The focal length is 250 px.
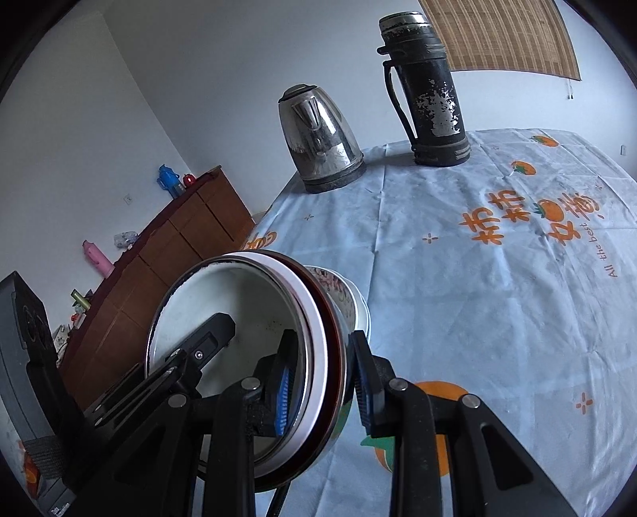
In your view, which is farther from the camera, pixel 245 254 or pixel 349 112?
pixel 349 112

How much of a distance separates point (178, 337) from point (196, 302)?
2.7 centimetres

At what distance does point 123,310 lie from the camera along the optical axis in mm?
1295

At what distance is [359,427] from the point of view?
182 mm

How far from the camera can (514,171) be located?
0.324 meters

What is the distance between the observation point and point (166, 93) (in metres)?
1.532

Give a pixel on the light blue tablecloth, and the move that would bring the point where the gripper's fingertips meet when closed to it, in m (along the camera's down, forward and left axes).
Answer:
(478, 298), offset (-0.011, 0.088, -0.163)

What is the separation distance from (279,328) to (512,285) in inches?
9.45

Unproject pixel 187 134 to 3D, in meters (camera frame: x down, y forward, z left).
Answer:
(-1.404, 1.895, 1.338)

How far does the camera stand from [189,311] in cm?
13.7

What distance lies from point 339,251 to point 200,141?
93.50 inches

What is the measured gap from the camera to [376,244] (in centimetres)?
33.7

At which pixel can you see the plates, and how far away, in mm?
[346,294], 237 mm

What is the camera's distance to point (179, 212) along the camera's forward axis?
5.743 feet

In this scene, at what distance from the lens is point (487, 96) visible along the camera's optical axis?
3.319 feet

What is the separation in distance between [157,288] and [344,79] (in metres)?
2.032

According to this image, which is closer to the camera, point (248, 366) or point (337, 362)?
point (337, 362)

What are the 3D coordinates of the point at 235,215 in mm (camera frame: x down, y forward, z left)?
(-595, 2347, 877)

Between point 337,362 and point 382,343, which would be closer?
point 337,362
